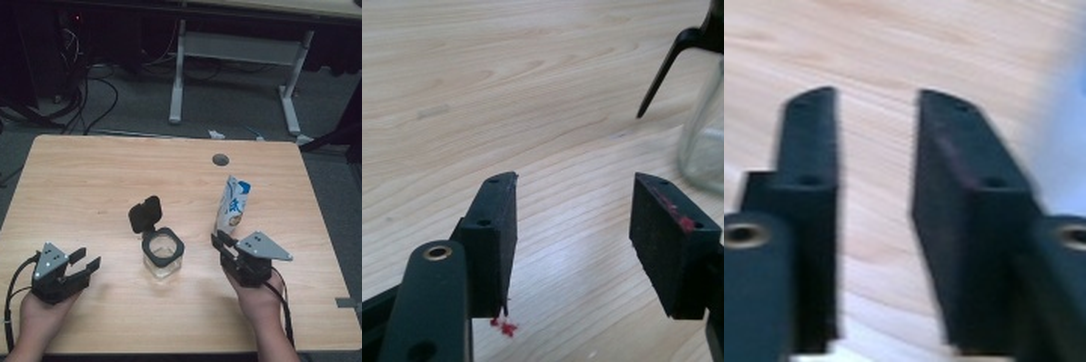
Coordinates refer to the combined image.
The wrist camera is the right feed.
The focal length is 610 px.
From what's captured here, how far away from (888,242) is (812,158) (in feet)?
0.496

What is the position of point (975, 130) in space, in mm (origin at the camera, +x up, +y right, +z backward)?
(8, 10, -95)

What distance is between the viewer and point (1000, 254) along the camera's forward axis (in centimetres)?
7.9

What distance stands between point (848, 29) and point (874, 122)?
8.6cm

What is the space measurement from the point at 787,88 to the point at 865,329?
0.461 feet

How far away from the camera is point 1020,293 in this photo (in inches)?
3.07

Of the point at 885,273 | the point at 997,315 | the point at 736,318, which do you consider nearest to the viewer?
the point at 736,318

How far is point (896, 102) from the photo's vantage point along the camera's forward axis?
0.300m

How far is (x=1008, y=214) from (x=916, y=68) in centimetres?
25.3

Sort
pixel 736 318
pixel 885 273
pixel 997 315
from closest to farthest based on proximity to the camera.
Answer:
pixel 736 318 < pixel 997 315 < pixel 885 273

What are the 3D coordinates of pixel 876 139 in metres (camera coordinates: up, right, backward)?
(0.020, -0.013, -0.279)

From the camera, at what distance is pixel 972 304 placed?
8.2 centimetres

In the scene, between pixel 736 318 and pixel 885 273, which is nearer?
pixel 736 318

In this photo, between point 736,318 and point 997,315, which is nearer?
point 736,318

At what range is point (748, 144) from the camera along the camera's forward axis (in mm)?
268

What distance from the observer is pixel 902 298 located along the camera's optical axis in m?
0.219

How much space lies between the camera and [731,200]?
0.243 m

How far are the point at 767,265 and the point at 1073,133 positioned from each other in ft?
0.375

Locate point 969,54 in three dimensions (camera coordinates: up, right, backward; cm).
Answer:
(7.0, 3.5, -33.7)

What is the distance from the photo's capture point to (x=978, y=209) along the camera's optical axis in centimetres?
7.8

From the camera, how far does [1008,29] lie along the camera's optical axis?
360 mm

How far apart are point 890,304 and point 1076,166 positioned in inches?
3.39
